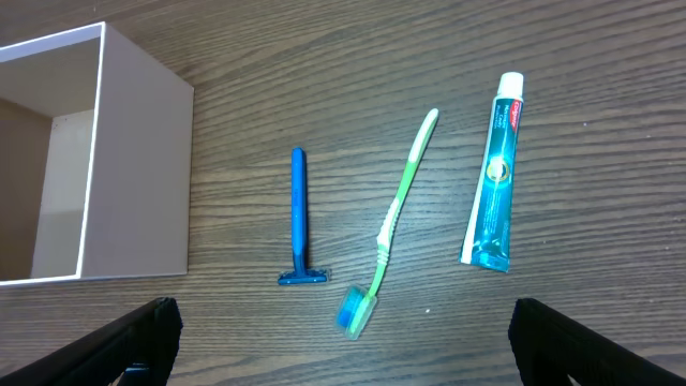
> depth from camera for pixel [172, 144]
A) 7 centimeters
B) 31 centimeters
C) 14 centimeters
B)
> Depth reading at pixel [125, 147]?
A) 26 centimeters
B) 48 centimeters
A)
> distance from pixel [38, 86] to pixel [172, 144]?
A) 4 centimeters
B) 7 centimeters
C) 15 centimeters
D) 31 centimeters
C)
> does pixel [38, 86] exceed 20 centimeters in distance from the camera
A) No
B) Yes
B)
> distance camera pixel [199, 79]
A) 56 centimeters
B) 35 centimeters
B)
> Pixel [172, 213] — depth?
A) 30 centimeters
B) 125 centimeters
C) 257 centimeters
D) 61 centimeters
A)
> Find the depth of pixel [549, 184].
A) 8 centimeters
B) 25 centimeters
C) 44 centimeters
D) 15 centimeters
B)
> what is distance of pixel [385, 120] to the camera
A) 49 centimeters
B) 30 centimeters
B)
